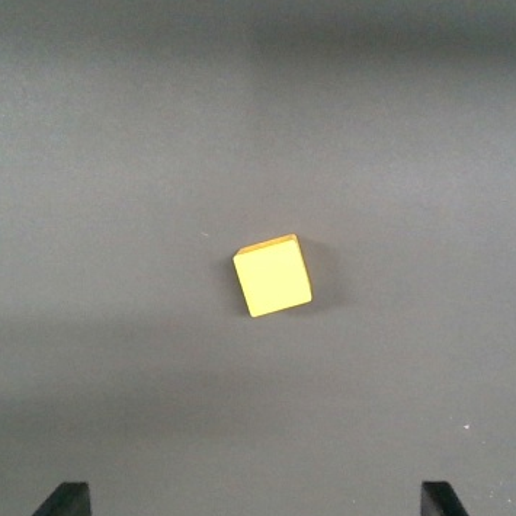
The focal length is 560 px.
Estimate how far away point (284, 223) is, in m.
0.471
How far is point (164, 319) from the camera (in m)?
0.490
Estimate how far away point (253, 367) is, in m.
0.498
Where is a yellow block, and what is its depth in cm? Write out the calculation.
Pixel: (272, 271)
Edges: (263, 241), (282, 309)
Apparent size = sqrt((282 - 263)^2 + (309 - 241)^2) = 71 px
Real size ≈ 5.4 cm
Depth = focal length * real size / apparent size = 560 * 5.4 / 71 = 42.6 cm
